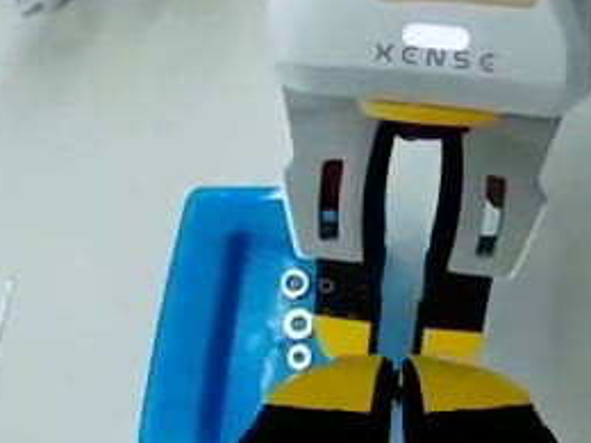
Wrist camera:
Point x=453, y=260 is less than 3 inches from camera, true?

No

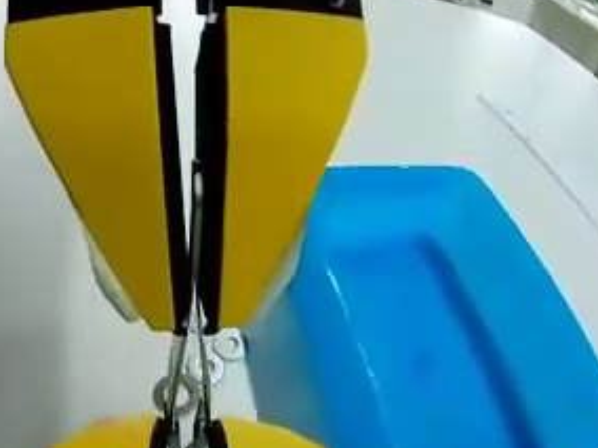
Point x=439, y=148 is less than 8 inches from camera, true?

No

